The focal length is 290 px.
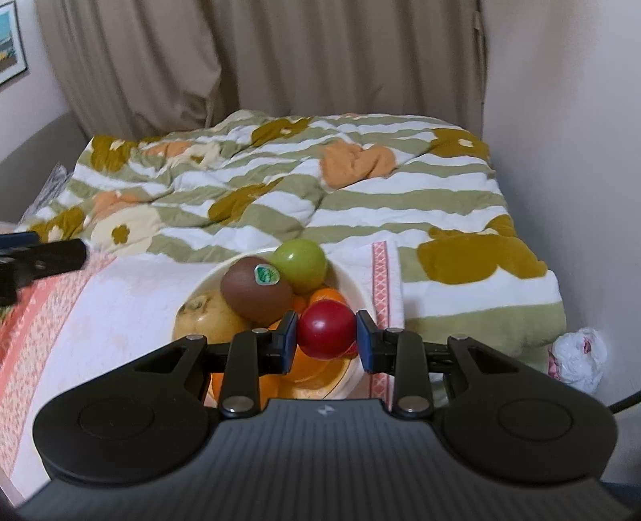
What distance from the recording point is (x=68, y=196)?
89.9cm

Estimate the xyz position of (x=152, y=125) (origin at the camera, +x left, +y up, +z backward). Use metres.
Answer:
(0.876, 0.616, -1.254)

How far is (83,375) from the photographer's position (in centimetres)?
26.0

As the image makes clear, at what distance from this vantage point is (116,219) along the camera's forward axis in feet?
2.52

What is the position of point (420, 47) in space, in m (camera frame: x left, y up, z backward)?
(-0.407, 0.846, -1.020)

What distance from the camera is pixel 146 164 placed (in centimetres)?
96.1

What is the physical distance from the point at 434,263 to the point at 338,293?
0.835 feet

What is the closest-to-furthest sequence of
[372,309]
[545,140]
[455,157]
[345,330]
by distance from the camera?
1. [345,330]
2. [372,309]
3. [545,140]
4. [455,157]

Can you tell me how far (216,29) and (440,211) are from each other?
3.860ft

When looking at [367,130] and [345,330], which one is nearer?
[345,330]

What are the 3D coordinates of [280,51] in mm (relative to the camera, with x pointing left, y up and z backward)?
(191, 857, -1106)

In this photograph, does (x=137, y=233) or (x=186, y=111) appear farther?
(x=186, y=111)

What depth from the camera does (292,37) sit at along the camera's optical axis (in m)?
1.05

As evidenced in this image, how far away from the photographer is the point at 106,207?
2.780 feet

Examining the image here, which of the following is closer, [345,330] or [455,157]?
[345,330]

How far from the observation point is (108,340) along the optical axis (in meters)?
0.30

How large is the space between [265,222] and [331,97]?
88.0cm

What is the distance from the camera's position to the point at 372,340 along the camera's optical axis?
0.11 meters

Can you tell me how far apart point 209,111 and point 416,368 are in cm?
142.2

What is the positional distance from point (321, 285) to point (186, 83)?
4.131 ft

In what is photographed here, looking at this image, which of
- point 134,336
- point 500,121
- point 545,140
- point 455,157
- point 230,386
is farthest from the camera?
point 500,121

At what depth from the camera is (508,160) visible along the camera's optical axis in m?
0.88

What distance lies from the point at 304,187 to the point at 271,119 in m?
0.65
